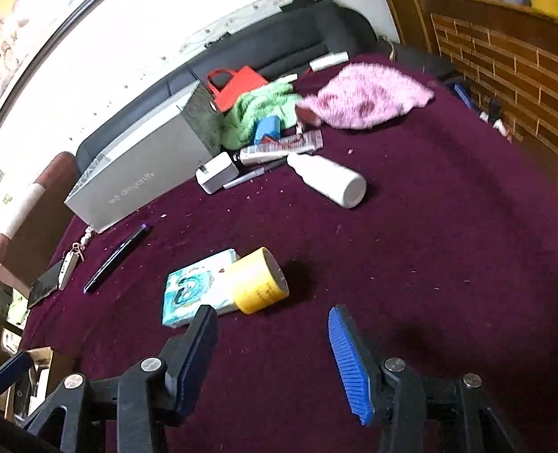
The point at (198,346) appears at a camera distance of 0.085 m.
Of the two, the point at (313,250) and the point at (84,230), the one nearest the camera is the point at (313,250).
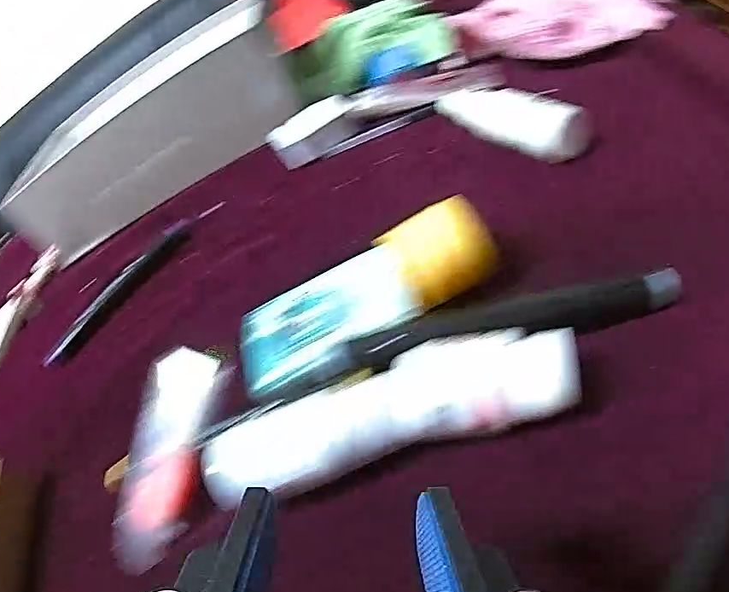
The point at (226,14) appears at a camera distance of 0.489 m.
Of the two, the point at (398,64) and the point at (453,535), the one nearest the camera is the point at (453,535).
